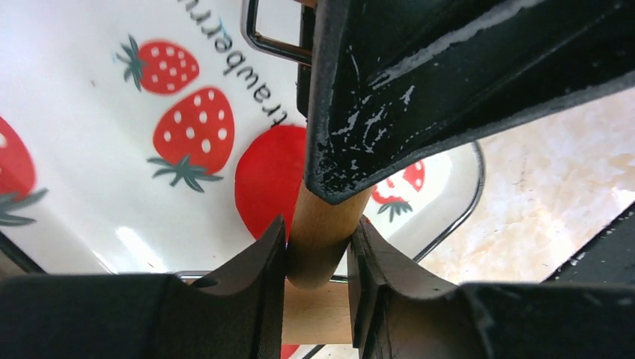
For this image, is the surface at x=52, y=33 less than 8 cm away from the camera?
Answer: no
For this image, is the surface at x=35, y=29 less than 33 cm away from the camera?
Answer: yes
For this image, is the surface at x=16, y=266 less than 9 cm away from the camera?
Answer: no
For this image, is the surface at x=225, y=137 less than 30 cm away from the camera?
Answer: yes
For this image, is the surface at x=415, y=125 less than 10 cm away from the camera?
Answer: yes
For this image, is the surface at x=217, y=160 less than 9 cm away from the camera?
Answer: no
